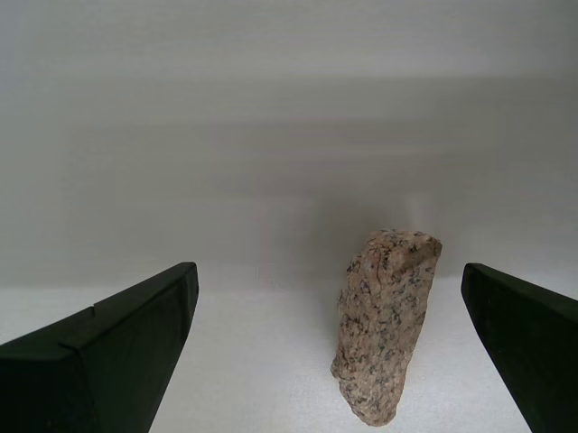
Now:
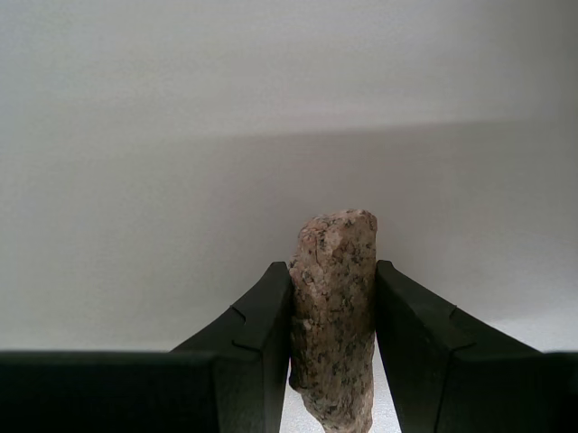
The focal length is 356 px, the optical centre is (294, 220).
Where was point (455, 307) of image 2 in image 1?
on the gripper
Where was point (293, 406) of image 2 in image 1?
[329, 389]
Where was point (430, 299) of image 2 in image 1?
on the gripper
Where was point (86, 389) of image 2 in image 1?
on the gripper
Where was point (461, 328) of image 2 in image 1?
on the gripper
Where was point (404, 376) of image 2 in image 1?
on the gripper
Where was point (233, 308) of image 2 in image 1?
on the gripper
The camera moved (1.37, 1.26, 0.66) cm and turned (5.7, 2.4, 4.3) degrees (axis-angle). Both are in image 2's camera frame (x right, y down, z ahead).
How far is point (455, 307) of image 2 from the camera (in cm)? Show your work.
In image 1: it moves with the camera, so can't triangulate
Estimated depth ≈ 7.4 cm
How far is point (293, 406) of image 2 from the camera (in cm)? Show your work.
In image 1: (329, 389)
Lens distortion: small
Without the rotation = (329, 389) rotated by (-5.7, -2.4, -4.3) degrees = (330, 431)
Parallax in x = 330 - 293 = 37 px
Pixels from centre = 330 - 294 = 36 px
Depth = (focal length × move right - pixels from centre × move ahead) / parallax = (356 × 1.37 - 36 × 0.66) / 37 = (487.72 - 23.76) / 37 = 463.96 / 37 = 12.5 cm
